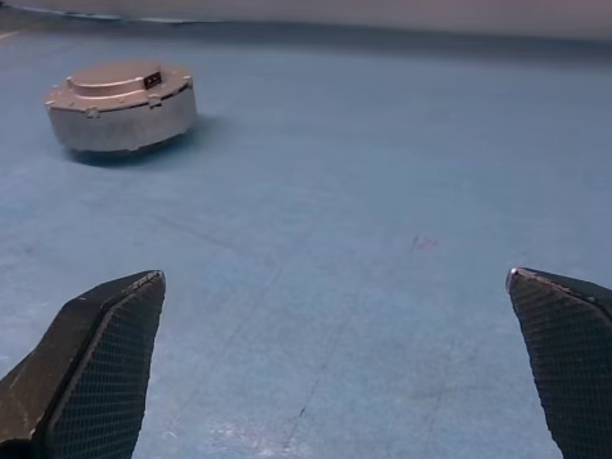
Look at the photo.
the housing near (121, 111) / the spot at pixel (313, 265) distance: 163mm
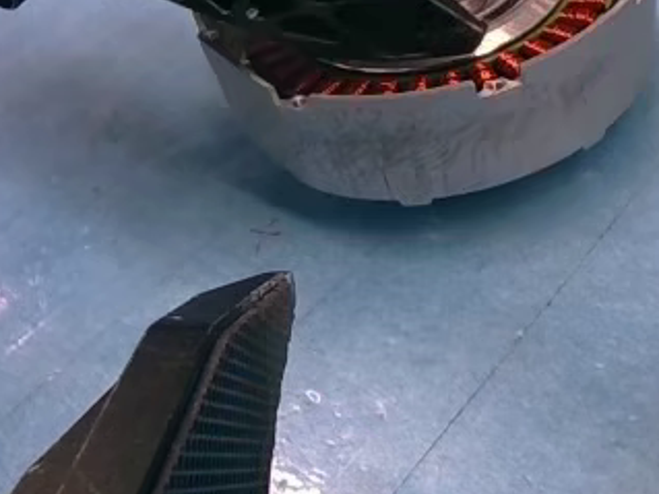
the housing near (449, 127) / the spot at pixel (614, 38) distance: 34mm
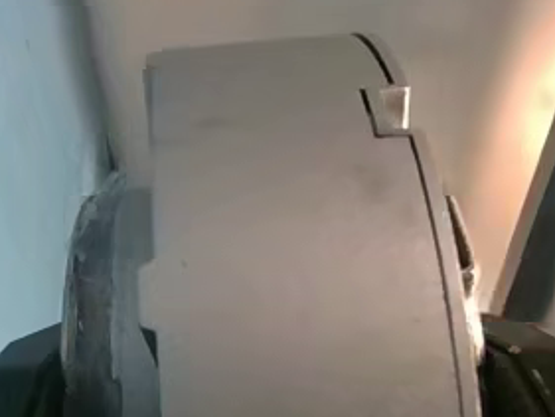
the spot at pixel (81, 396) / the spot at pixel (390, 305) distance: 32mm
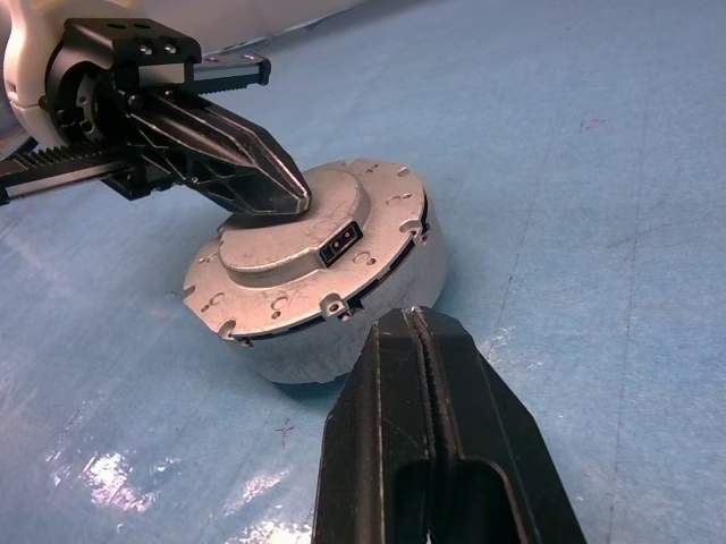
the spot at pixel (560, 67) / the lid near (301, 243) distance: 217mm
